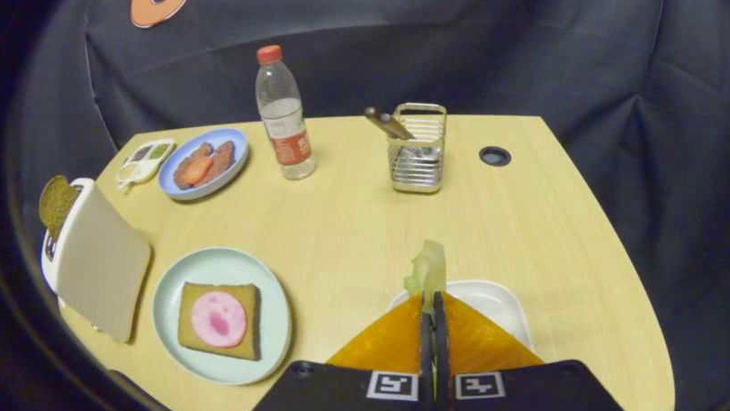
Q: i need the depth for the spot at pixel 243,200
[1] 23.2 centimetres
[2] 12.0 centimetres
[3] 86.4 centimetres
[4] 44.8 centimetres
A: 4
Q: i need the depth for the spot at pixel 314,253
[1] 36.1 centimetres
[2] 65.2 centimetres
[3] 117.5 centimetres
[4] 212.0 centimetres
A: 1
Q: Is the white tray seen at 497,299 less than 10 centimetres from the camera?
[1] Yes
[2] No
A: 2
